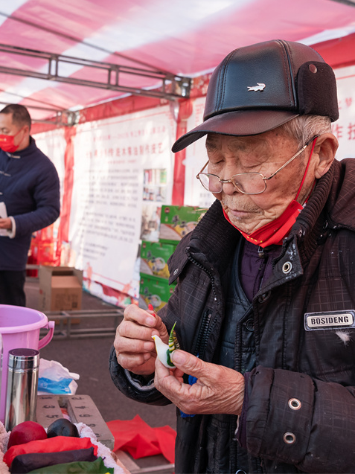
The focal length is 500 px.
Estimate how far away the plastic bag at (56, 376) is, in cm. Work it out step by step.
Edges: (38, 376), (79, 376)
Actual size across the view: about 14.7 cm
Size in pixels = 79 - 38 = 41 px
Distance = focal length * actual size / size in pixels = 500 * 14.7 / 41 = 179.3 cm
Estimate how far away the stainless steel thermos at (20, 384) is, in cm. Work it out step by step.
Edges: (16, 348), (11, 431)
Actual size across the view: about 22.1 cm
Size in pixels = sqrt((16 - 11)^2 + (431 - 348)^2) = 83 px
Distance = focal length * actual size / size in pixels = 500 * 22.1 / 83 = 133.1 cm
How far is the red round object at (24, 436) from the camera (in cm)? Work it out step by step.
Edges: (7, 445), (46, 434)
Actual size across the view: about 8.2 cm
Size in pixels = sqrt((46 - 7)^2 + (445 - 434)^2) = 41 px
Distance = focal length * actual size / size in pixels = 500 * 8.2 / 41 = 100.0 cm
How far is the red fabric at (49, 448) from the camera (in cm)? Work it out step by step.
Edges: (3, 459), (96, 446)
Actual size across the view: about 17.7 cm
Size in pixels = sqrt((96 - 3)^2 + (459 - 446)^2) = 94 px
Distance = focal length * actual size / size in pixels = 500 * 17.7 / 94 = 94.1 cm
